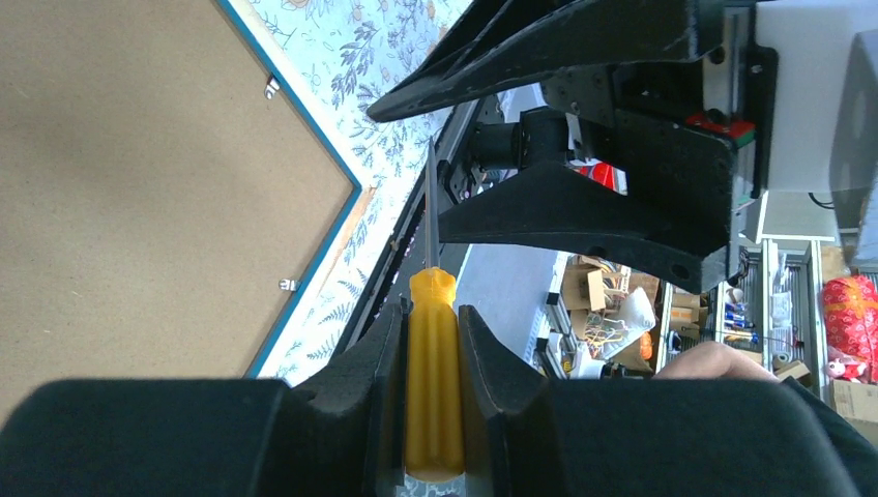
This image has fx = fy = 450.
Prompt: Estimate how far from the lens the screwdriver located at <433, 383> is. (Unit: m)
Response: Approx. 0.108m.

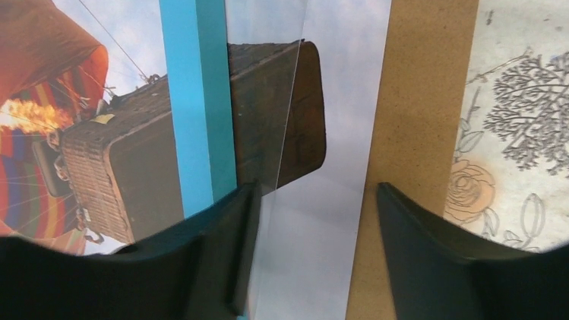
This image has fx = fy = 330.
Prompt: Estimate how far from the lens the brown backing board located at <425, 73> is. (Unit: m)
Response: Approx. 0.136m.

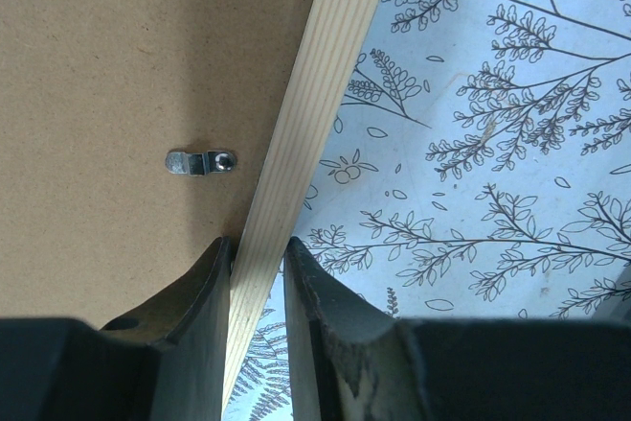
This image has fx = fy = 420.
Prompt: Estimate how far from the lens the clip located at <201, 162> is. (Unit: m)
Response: Approx. 0.138m.

